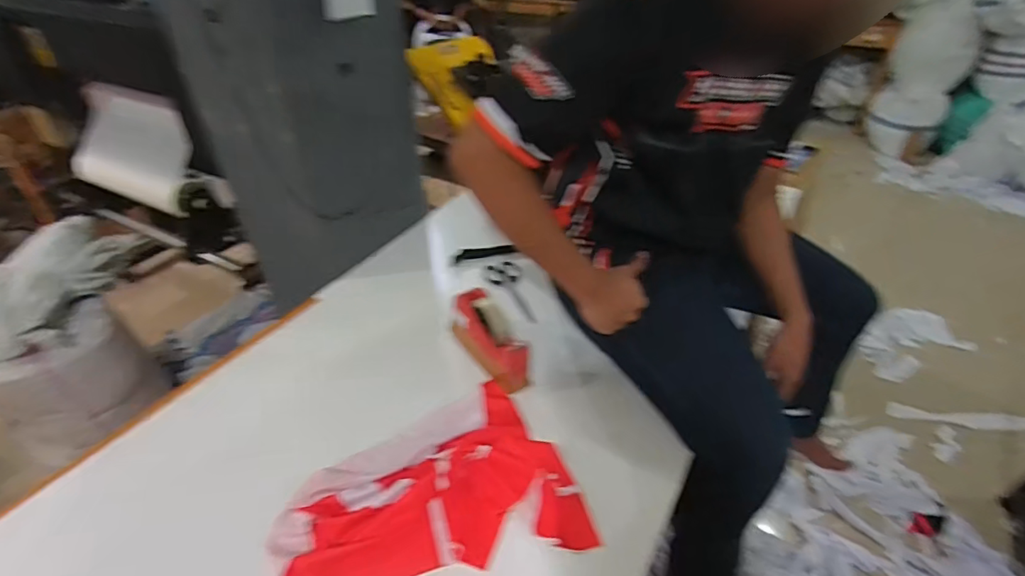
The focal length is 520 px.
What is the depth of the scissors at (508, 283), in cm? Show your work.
Opposite edges: (484, 269), (537, 320)
Actual size across the line of sight ≈ 16.0 cm
Size in pixels = √((537 − 484)² + (320 − 269)²) = 74 px
Depth = focal length × actual size ÷ size in pixels = 520 × 16.0 ÷ 74 = 112.4 cm
